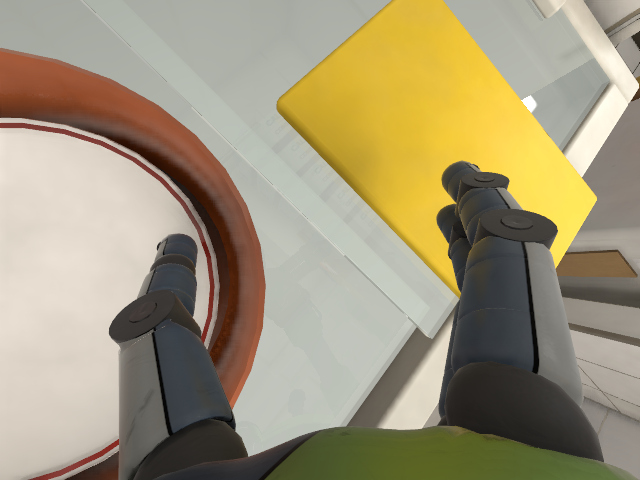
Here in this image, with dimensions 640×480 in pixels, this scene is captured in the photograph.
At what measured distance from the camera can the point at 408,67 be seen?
0.21m

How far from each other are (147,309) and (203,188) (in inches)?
4.51

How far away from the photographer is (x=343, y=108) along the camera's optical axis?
19.2 centimetres

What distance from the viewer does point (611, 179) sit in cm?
88.3

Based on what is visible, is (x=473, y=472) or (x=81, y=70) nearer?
(x=473, y=472)

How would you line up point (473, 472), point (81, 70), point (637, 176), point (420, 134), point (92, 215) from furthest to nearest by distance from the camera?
point (637, 176) > point (420, 134) > point (92, 215) > point (81, 70) > point (473, 472)

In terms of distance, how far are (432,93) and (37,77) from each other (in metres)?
0.28

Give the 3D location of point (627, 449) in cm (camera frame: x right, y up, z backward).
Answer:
(122.2, -83.3, -93.7)

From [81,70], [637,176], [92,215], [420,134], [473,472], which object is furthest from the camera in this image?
[637,176]

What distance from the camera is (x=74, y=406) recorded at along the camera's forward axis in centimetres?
14.8

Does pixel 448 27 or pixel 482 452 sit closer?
pixel 482 452

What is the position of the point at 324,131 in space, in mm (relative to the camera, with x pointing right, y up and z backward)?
(4, 86, -187)

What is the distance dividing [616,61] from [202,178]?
1.715 ft

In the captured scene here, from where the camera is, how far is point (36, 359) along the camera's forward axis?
15.4cm

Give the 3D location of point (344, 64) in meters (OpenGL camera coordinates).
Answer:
(0.020, 0.145, -0.195)

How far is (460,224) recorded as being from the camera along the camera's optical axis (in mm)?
110

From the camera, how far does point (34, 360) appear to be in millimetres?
154

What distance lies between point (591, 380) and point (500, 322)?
1.56 metres

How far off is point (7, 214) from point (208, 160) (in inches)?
5.30

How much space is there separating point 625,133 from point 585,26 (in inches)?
46.98

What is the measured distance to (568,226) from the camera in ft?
0.81

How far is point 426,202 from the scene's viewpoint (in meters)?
0.21

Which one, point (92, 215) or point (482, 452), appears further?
point (92, 215)
